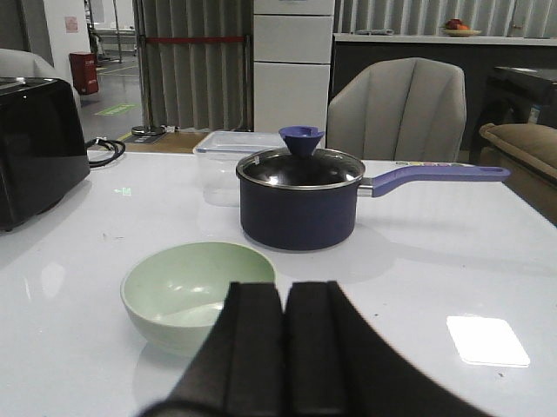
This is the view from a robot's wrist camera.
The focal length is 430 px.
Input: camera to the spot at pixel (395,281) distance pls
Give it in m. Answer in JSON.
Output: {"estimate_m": 0.489}
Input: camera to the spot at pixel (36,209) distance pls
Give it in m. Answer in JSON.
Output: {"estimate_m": 0.607}
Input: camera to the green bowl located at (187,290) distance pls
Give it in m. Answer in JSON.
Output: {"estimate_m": 0.454}
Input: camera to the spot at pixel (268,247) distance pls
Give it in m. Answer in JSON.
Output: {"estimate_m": 0.556}
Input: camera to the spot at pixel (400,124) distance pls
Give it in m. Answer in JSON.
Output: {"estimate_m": 1.607}
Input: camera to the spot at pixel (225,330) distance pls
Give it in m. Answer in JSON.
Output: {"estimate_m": 0.091}
